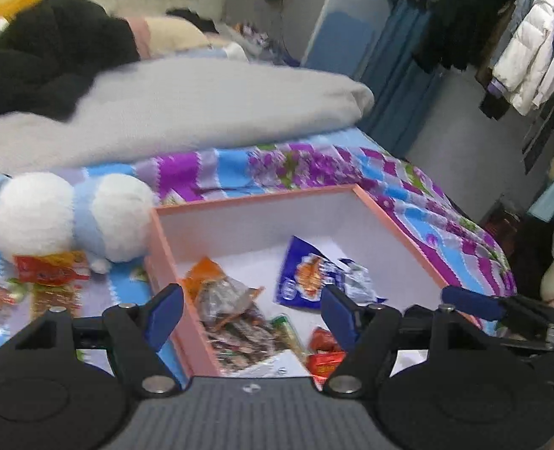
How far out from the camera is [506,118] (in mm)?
1669

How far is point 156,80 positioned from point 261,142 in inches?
12.62

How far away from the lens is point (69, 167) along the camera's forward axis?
1.348 feet

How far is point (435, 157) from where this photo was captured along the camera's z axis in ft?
7.316

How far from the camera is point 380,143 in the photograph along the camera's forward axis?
8.005 feet

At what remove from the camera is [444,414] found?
0.047 m

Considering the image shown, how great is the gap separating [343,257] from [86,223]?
0.412m

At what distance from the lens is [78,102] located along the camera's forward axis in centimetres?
53.4

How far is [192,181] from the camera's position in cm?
52.9

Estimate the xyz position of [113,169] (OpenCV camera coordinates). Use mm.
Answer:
(-251, -85, 439)

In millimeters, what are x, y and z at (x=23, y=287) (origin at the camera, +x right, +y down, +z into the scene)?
(-317, 83, 300)

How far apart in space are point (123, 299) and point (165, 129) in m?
0.331

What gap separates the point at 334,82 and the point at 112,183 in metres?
0.914

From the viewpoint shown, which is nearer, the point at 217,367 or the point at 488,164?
the point at 217,367

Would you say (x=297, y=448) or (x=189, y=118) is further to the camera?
(x=189, y=118)

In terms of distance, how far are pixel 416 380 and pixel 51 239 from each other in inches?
14.73

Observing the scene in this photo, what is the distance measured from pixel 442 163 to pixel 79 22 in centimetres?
242.8

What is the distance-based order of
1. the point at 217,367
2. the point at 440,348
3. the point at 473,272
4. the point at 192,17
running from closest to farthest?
the point at 440,348 → the point at 217,367 → the point at 473,272 → the point at 192,17

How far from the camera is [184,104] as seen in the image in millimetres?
637

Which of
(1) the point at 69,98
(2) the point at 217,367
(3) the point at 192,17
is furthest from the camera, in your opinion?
(3) the point at 192,17

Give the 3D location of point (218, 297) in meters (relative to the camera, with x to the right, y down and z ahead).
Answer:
(-0.069, 0.088, 0.368)

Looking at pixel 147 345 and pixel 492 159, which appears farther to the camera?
pixel 492 159

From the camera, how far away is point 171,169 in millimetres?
496
